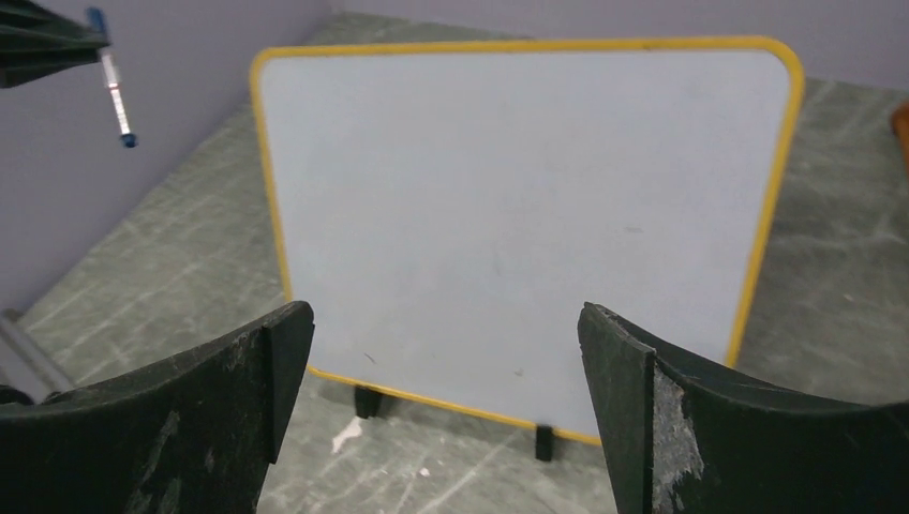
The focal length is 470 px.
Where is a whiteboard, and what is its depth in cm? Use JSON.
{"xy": [516, 179], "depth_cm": 30.1}
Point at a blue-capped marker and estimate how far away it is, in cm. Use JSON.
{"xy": [99, 26], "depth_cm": 38.7}
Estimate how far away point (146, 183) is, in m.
0.70
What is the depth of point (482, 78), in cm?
28.4
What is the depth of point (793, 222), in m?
0.44
